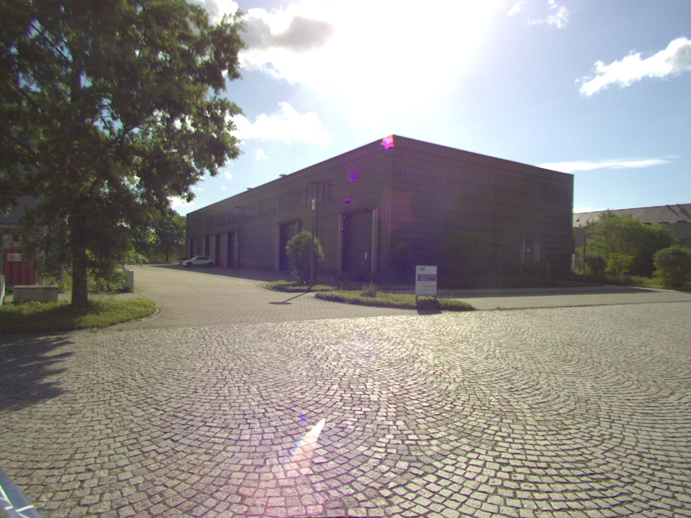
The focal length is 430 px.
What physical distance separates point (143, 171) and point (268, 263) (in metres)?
38.7

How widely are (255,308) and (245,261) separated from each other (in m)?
44.8

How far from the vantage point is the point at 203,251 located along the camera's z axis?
2907 inches

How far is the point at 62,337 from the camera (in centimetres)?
769

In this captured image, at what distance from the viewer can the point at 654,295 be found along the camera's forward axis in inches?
1025

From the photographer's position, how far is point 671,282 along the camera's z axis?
32.7 m

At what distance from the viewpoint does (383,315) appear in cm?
1225

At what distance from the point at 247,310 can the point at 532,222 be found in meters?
34.2

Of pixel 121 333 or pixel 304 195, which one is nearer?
pixel 121 333

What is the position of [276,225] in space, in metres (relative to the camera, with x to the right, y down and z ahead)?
(-7.81, -3.72, 48.28)

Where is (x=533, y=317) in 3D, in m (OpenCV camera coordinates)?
(5.60, 1.70, 13.07)

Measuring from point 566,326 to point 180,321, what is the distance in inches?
384

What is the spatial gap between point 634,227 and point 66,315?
52382 mm

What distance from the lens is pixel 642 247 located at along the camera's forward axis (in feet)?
156

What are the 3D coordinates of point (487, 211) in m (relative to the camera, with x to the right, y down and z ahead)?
(11.89, -3.91, 36.58)

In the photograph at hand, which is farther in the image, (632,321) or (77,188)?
(632,321)

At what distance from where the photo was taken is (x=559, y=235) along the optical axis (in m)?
42.1

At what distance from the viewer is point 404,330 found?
9.68 metres

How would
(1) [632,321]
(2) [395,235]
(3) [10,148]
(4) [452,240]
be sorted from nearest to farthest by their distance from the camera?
(3) [10,148] < (1) [632,321] < (4) [452,240] < (2) [395,235]

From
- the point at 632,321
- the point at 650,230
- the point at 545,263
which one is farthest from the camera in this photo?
the point at 650,230

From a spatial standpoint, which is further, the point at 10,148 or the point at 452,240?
the point at 452,240

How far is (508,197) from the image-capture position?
3817cm

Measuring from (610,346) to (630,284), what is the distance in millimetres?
30381
